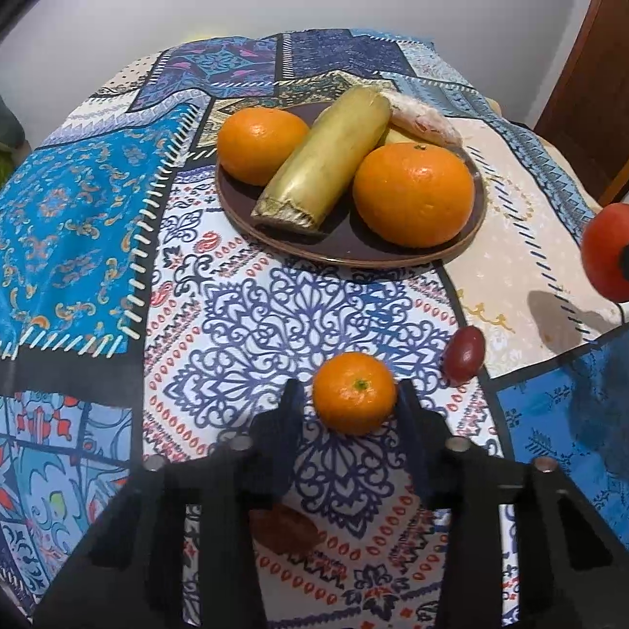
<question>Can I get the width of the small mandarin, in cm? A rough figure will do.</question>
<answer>roughly 3 cm</answer>
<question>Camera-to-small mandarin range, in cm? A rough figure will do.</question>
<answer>roughly 10 cm</answer>
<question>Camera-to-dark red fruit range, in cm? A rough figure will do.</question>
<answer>roughly 9 cm</answer>
